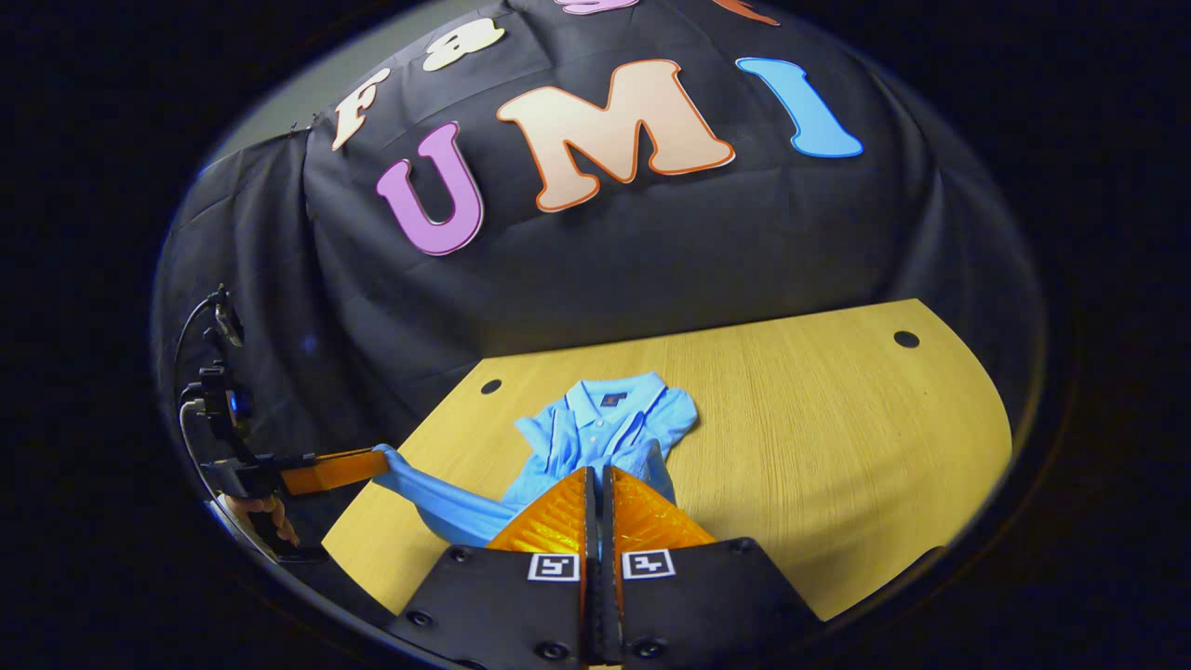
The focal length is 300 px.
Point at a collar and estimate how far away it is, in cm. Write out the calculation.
Position in the image: (647, 384)
Edge pixels: (568, 406), (663, 382)
Span in the image = √((663 - 568)² + (406 - 382)²) = 98 px
Physical span ≈ 15.8 cm
Depth = focal length × physical span / span in the image = 300 × 15.8 / 98 = 48.4 cm
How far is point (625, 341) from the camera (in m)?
0.608
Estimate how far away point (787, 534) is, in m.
0.171
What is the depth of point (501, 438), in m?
0.434
